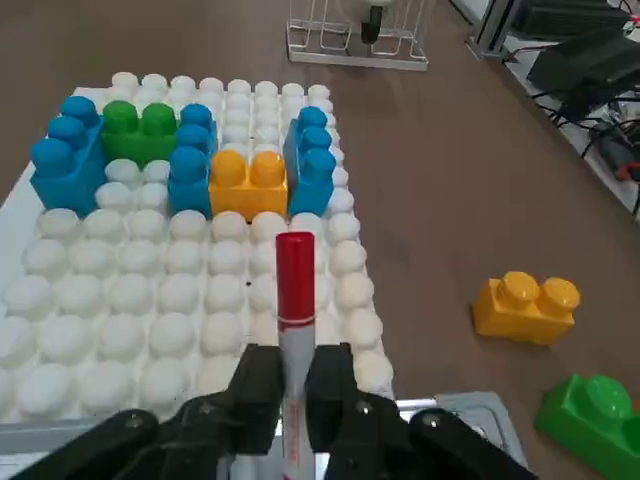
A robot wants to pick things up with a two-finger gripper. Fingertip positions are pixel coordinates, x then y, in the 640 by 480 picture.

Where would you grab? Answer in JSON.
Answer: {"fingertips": [[500, 273], [521, 342]]}

